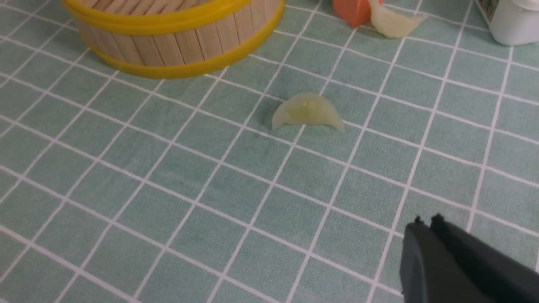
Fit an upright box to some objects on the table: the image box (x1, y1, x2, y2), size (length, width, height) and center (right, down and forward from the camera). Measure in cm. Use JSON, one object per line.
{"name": "translucent half-round slice", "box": [272, 93, 344, 130], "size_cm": [6.0, 1.9, 2.8], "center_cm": [3.3, -3.1, 32.3]}

